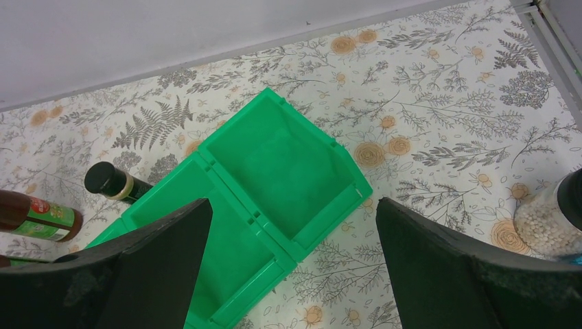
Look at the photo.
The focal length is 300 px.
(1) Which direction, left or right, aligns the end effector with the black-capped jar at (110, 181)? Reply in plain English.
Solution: That's left.
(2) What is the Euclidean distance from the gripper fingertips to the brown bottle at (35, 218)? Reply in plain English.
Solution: Close to 16.9 inches.
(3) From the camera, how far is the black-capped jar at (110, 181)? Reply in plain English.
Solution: It's roughly 13.8 inches from the lens.
